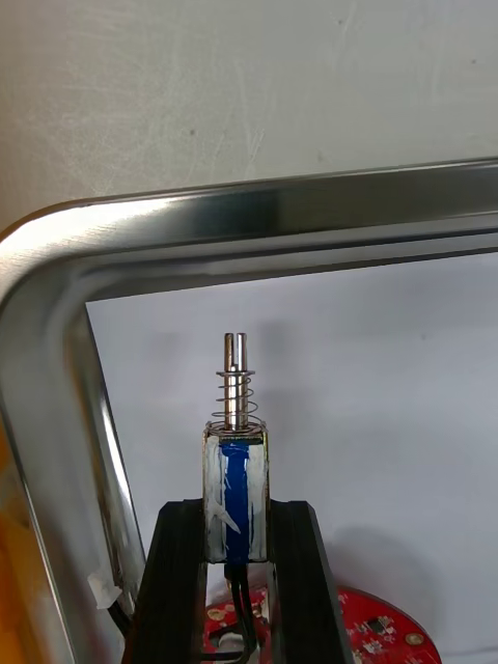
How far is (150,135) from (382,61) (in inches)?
2.61

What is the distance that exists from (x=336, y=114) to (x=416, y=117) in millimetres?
23

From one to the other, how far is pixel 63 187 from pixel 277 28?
0.07 meters

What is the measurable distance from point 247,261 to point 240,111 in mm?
41

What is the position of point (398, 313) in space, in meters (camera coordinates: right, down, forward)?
(0.049, -0.002, 0.126)

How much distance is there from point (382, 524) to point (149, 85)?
0.526 feet

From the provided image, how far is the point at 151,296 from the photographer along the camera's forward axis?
0.399 ft

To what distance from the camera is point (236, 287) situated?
12.2 cm

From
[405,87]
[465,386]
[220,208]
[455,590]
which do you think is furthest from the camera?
[455,590]

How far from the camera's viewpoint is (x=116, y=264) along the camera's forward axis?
0.10 meters

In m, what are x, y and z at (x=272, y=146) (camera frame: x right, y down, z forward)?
(0.009, -0.049, 0.114)

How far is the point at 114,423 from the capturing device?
0.13 metres

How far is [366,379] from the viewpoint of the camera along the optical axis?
0.13 m

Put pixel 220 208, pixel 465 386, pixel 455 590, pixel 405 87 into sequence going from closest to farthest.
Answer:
pixel 220 208 → pixel 405 87 → pixel 465 386 → pixel 455 590

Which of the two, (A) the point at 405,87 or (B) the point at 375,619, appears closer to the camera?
(A) the point at 405,87

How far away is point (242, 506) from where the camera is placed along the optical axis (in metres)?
0.09

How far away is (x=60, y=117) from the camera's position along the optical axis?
4.38 inches

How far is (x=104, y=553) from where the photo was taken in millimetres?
136

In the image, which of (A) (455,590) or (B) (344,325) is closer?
(B) (344,325)

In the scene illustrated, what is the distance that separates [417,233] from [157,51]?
3.31 inches

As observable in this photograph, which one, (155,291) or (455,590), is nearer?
(155,291)

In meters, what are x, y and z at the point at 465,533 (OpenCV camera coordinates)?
(0.083, 0.077, 0.147)

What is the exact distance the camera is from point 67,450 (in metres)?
0.12
